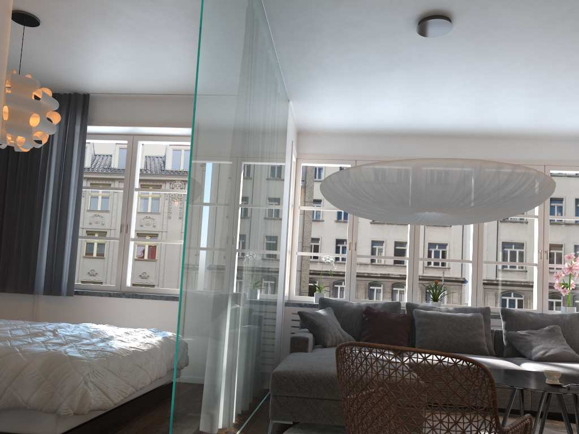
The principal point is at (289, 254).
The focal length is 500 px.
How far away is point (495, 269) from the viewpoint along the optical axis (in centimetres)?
5212

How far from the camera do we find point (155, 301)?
16.0 ft

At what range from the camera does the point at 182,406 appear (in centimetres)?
199

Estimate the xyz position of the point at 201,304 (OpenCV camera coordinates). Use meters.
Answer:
(-0.39, 0.22, 2.18)

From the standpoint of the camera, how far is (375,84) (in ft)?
14.5

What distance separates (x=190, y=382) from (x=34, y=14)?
3.07 metres

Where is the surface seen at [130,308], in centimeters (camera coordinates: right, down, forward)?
(-156, 53, 489)

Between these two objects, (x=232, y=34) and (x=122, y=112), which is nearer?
(x=232, y=34)

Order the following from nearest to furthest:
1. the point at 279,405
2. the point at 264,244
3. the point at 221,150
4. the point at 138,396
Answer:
the point at 221,150 < the point at 279,405 < the point at 138,396 < the point at 264,244

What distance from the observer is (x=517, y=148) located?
5.57m

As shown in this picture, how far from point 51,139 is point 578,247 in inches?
2089

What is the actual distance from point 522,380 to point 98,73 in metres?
4.21

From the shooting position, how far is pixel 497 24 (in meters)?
3.37

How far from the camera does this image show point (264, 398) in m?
4.26

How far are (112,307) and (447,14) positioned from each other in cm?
385

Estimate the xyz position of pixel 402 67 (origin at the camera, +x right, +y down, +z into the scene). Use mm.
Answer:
(921, -1527, 4080)

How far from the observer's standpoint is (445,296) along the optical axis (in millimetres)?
56307

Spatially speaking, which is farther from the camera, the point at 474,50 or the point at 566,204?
the point at 566,204

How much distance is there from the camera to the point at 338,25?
3507mm

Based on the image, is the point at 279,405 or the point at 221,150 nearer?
the point at 221,150

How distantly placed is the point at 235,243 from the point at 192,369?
2.96 ft

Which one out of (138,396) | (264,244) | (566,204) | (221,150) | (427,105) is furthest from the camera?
(566,204)

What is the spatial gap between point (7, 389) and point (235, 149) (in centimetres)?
162
